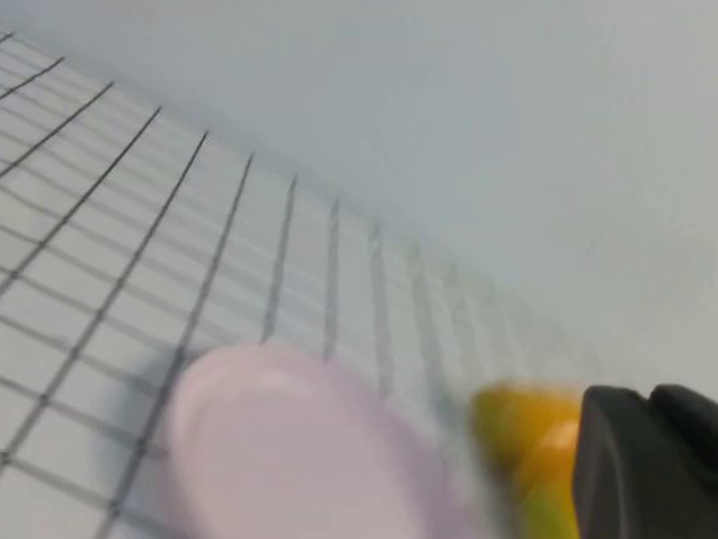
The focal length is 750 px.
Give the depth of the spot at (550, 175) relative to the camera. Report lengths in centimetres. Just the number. 73.0
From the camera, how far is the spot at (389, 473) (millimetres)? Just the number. 422
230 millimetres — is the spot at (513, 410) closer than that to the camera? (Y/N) N
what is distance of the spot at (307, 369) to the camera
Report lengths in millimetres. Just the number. 442
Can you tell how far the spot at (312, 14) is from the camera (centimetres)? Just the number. 66.6
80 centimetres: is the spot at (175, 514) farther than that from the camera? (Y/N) N
